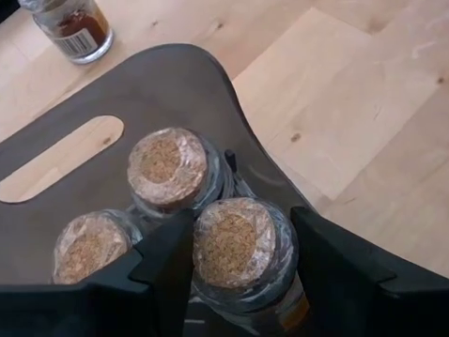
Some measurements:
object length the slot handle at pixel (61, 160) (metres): 0.09
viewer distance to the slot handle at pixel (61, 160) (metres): 0.20
